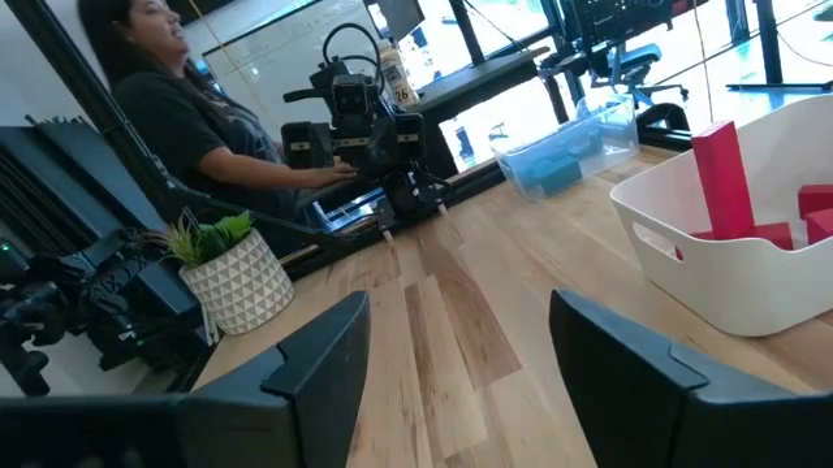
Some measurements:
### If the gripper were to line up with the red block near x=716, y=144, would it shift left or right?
Right

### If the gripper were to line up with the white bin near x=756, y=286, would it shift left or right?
Right

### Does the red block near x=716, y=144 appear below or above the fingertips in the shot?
Above

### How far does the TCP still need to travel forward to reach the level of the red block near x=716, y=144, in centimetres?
21.6 centimetres

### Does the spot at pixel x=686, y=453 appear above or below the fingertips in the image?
Below

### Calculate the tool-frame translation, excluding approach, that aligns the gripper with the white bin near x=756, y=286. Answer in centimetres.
18.9 centimetres to the right, 6.1 centimetres down

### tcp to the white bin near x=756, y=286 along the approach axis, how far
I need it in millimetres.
129 millimetres

